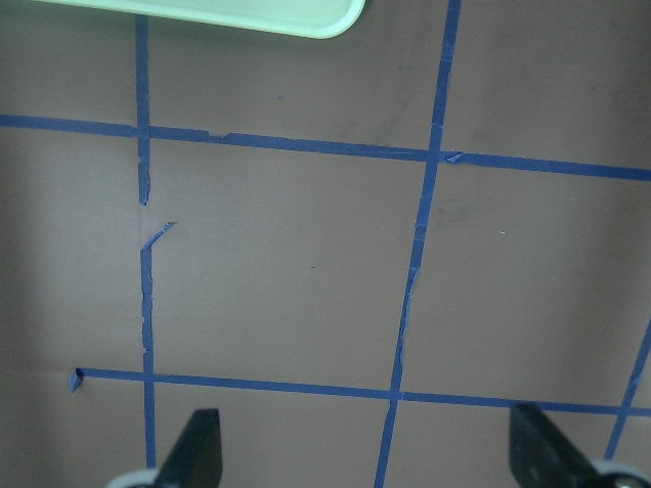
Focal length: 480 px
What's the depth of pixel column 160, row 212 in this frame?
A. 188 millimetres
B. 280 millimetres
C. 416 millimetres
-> C.
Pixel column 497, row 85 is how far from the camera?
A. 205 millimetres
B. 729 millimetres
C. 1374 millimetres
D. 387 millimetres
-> D.
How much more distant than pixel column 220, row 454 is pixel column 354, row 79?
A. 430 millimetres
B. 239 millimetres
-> B.
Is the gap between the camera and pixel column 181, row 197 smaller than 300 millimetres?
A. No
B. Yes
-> A.
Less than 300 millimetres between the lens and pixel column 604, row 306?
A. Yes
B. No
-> B.
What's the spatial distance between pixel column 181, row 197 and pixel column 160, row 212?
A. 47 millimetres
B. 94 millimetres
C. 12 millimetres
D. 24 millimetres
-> D.
